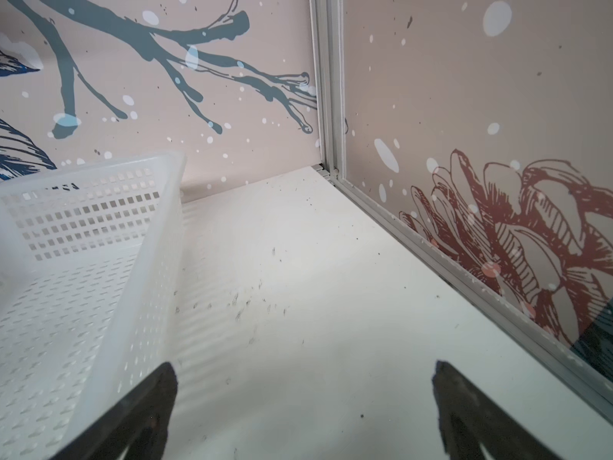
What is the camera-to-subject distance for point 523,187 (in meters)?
0.241

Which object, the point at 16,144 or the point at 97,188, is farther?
the point at 16,144

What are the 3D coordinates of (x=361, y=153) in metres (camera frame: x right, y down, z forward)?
(0.099, -0.128, 0.464)

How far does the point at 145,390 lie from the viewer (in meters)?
0.077

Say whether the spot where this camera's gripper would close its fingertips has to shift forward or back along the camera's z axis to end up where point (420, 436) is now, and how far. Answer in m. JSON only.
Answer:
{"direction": "forward", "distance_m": 0.072}

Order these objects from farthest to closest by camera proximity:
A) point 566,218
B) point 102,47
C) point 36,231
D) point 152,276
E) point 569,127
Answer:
point 102,47 → point 36,231 → point 566,218 → point 569,127 → point 152,276

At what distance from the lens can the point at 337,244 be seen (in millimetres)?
317

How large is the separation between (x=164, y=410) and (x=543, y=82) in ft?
1.014

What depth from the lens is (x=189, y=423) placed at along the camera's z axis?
18.1 cm

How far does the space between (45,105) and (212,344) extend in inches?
16.01

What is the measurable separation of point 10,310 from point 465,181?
512 mm

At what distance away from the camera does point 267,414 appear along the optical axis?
18.2cm

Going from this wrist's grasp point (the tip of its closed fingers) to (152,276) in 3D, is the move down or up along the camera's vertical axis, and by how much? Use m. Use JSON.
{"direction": "up", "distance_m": 0.020}

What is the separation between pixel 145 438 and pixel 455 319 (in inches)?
9.15

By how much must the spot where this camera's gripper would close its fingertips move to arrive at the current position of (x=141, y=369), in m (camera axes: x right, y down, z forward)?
(-0.102, 0.032, 0.065)

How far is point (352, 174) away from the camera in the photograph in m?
0.520

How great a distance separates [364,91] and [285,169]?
0.683ft

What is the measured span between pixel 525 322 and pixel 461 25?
28.2cm

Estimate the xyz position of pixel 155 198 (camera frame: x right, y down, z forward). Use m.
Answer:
(-0.190, -0.037, 0.321)

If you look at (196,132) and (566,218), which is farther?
(196,132)

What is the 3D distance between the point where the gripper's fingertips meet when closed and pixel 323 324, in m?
0.142

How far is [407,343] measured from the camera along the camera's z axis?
0.215 meters

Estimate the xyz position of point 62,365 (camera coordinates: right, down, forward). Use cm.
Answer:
(-21.0, 10.8, 21.9)

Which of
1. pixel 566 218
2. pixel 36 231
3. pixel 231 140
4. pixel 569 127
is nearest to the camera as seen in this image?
pixel 569 127

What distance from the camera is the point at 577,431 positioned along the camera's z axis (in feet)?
0.535

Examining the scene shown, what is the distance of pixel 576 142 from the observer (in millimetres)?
199

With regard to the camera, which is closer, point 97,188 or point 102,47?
point 97,188
